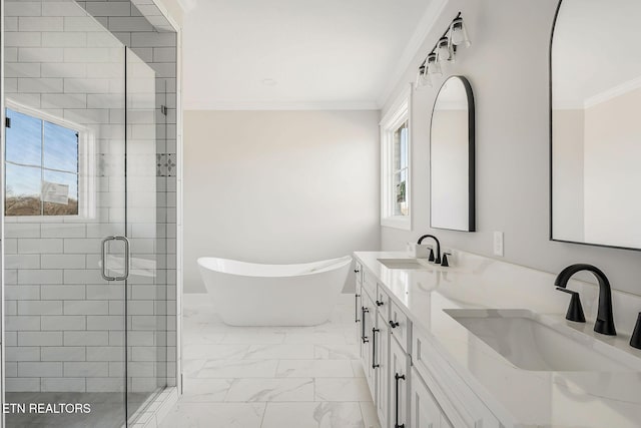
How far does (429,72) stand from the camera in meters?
2.30

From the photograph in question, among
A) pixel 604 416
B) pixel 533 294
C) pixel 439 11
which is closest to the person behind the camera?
pixel 604 416

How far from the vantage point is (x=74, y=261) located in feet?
5.17

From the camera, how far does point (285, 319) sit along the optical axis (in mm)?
3637

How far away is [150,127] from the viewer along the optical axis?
2.16 m

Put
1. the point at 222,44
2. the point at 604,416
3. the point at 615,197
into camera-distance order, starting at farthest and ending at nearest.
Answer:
the point at 222,44 > the point at 615,197 > the point at 604,416

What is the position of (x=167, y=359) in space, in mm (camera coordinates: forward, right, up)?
(2256, -939, -893)

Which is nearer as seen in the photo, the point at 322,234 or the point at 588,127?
the point at 588,127

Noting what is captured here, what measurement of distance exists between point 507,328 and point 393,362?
0.55 meters

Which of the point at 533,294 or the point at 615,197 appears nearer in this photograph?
the point at 615,197

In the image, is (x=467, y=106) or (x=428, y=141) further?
(x=428, y=141)

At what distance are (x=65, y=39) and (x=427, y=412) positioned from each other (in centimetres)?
194

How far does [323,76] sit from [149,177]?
220 centimetres

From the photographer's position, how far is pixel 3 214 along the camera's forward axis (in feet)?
3.78

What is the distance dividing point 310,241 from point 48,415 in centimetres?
332

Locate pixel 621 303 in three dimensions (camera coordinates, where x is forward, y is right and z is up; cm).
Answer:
(97, 79, -24)

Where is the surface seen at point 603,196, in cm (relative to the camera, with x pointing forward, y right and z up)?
(103, 79, 5)

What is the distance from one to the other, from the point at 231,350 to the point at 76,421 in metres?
1.55

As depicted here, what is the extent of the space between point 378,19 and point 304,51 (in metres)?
0.74

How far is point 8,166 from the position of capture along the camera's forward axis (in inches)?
48.3

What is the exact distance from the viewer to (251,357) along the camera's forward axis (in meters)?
2.93

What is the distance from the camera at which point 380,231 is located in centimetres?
459

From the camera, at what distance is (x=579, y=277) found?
1.17 m
